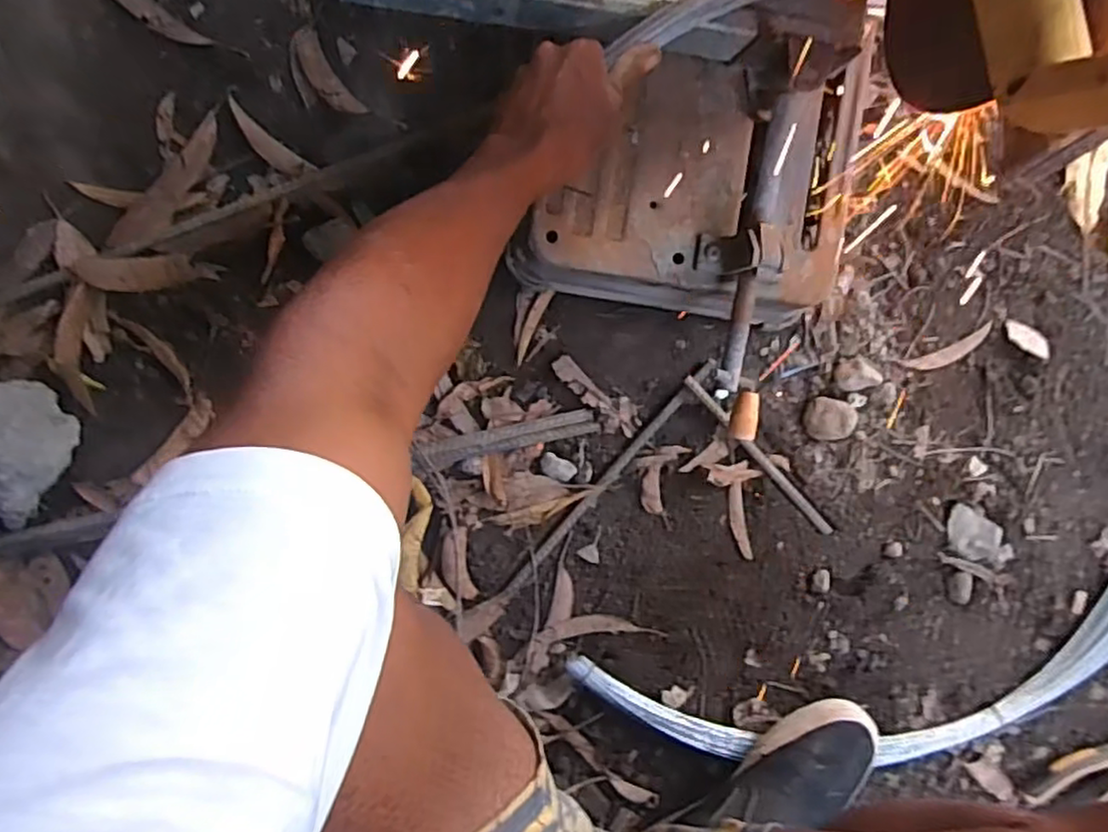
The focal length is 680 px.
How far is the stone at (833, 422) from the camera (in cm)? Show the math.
Edges: (801, 419), (858, 419)
True span ~ 5.5 cm
Span in the image = 858 - 801 = 57 px
Depth = focal length * true span / span in the image = 680 * 5.5 / 57 = 65.6 cm
